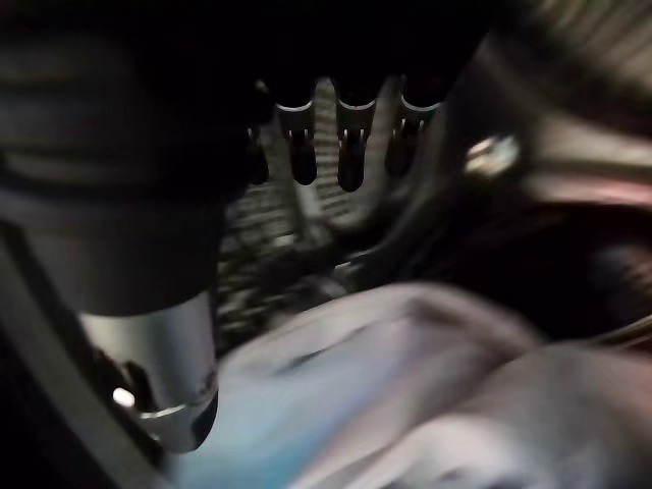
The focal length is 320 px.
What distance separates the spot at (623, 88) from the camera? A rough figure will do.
17 cm
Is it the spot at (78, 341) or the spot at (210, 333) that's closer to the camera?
the spot at (210, 333)
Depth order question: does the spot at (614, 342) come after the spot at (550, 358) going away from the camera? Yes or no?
yes
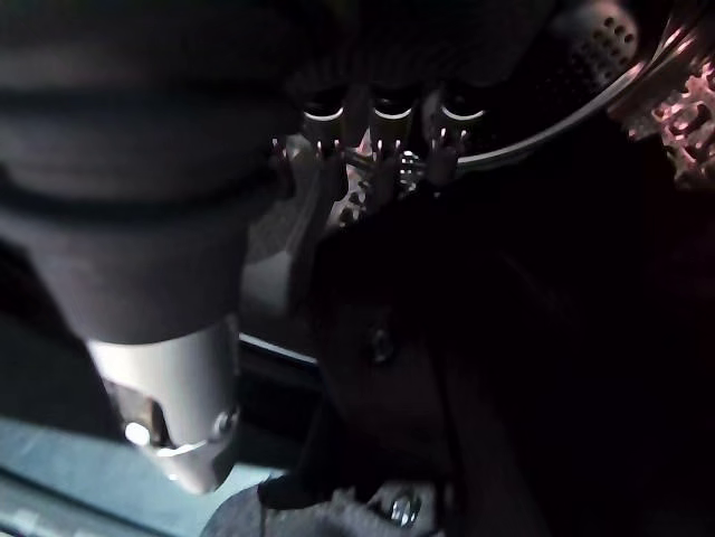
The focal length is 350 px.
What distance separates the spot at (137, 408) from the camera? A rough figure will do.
8 cm
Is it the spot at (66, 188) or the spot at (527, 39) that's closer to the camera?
the spot at (66, 188)
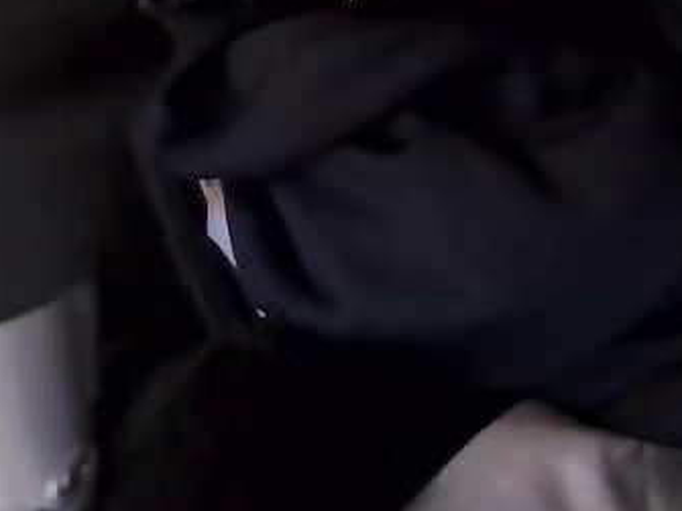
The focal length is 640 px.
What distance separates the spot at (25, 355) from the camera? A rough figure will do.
9 cm
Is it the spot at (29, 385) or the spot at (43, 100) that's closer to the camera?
the spot at (43, 100)
